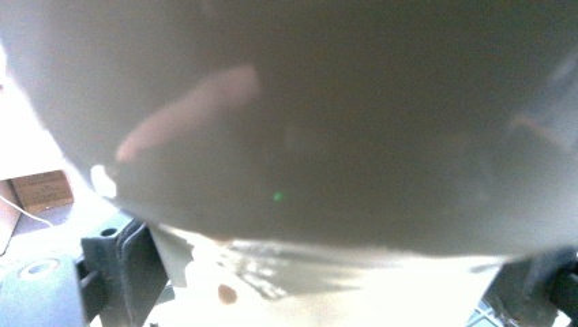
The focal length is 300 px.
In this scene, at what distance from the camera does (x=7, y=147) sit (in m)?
1.111

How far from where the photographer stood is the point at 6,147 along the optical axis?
1.110 m

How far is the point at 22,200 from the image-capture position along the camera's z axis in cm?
142.2

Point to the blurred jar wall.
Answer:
(307,136)

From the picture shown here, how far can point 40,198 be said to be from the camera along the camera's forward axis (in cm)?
147.9

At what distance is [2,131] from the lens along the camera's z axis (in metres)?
1.082
